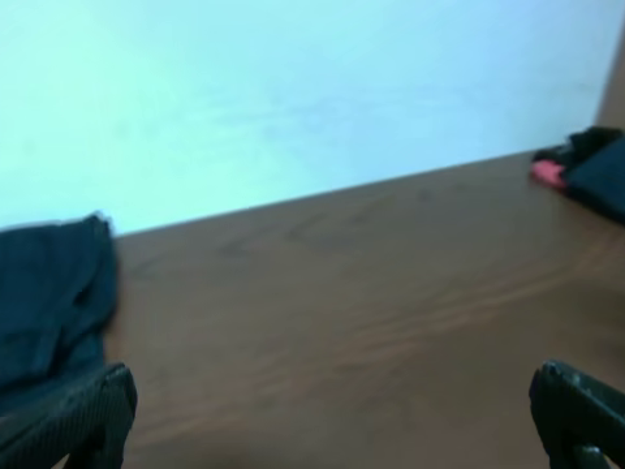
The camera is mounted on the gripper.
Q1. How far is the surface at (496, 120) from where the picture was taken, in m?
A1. I'd estimate 0.79 meters.

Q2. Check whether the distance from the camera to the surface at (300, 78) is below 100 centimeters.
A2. Yes

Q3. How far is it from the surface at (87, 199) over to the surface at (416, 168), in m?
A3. That's roughly 0.53 meters.

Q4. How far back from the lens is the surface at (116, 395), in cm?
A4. Roughly 9 centimeters from the viewpoint.

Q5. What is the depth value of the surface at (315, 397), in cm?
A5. Depth: 36 centimeters.

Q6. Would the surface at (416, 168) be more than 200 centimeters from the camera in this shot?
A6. No

